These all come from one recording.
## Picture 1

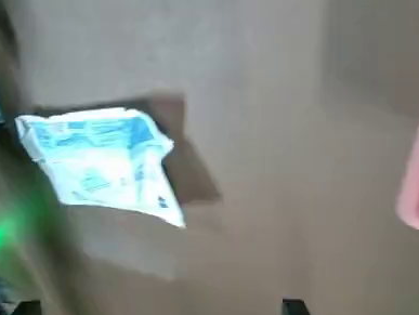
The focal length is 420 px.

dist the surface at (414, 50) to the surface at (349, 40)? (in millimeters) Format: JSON {"answer_mm": 43}
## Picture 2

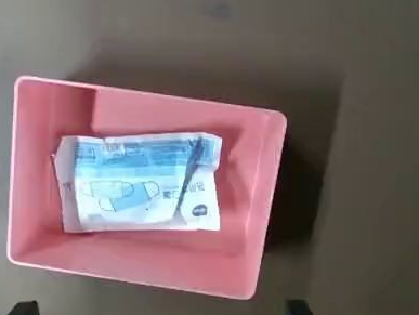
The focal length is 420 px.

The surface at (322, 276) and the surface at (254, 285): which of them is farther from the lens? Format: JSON {"answer": "surface at (322, 276)"}
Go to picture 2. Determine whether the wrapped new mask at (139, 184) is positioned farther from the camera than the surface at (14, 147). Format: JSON {"answer": true}
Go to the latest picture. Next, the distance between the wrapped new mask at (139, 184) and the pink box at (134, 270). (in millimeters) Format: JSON {"answer_mm": 115}
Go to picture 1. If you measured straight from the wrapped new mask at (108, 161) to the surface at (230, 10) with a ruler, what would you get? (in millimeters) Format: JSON {"answer_mm": 222}
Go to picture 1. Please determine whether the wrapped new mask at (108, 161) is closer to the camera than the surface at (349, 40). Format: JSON {"answer": false}
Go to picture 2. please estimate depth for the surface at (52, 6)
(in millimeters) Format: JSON {"answer_mm": 556}
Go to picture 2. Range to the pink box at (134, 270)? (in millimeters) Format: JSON {"answer_mm": 550}
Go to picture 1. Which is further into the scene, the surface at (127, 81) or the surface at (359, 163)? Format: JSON {"answer": "surface at (127, 81)"}
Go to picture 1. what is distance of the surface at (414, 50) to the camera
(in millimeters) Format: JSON {"answer_mm": 287}
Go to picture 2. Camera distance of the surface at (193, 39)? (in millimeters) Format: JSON {"answer_mm": 564}
